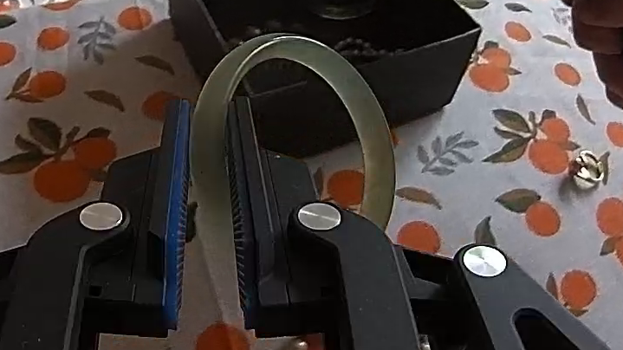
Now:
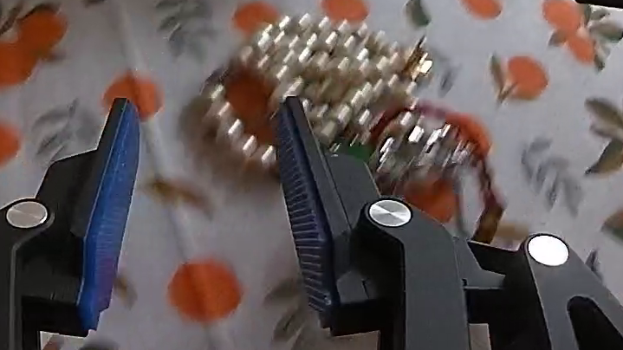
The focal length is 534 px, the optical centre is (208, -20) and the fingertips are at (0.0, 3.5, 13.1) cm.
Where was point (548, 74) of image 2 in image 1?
[597, 286]
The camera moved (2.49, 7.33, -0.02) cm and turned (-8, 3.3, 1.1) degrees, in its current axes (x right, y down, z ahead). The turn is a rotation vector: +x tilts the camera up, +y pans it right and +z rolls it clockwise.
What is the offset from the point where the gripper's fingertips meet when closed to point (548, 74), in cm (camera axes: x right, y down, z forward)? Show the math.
Match in image 1: (597, 286)
Lens distortion: too large to triangulate
Depth by eye: about 19.8 cm
Right of the camera: about 15.0 cm
Down from the camera: about 4.2 cm
From the fingertips = (right, down, depth) - fingertips = (15.0, 4.2, 19.8) - (0.0, 3.5, 13.1) = (15.0, 0.7, 6.7) cm
Would the fingertips close on that exact spot? no
